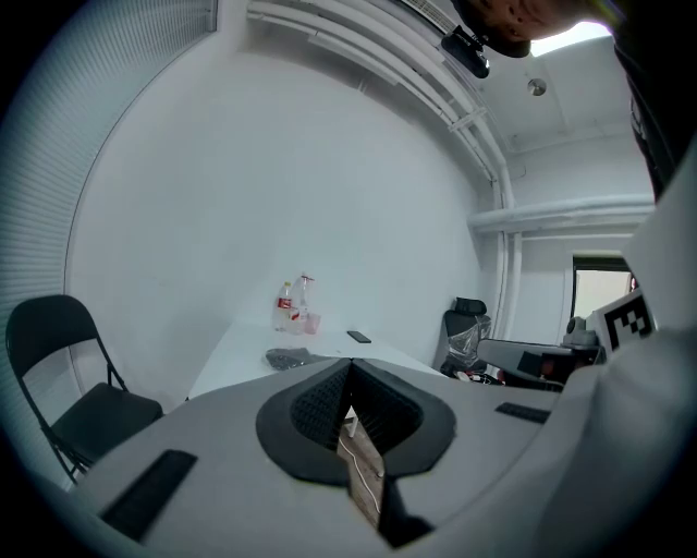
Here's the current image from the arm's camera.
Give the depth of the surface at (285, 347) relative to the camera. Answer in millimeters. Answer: 591 millimeters
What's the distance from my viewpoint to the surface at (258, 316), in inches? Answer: 28.8 inches
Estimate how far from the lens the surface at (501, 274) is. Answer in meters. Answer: 1.447 meters
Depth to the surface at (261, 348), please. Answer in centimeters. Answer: 53.1 centimeters
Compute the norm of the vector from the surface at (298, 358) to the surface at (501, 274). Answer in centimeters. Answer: 213.1 centimeters
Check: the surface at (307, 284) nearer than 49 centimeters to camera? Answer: no
